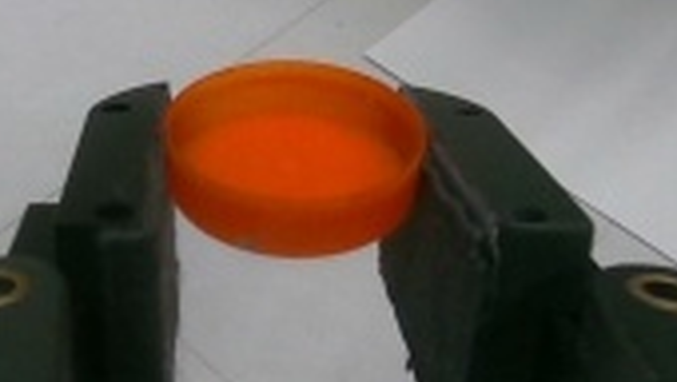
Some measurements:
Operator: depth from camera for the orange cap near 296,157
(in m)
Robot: 0.104 metres.
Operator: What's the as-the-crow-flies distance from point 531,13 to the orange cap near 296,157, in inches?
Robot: 6.2 inches.
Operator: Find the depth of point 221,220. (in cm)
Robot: 9.7 centimetres.
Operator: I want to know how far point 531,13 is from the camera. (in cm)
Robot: 24.4 centimetres.
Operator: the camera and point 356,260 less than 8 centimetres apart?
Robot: No.
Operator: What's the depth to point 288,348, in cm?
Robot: 17.0 centimetres.
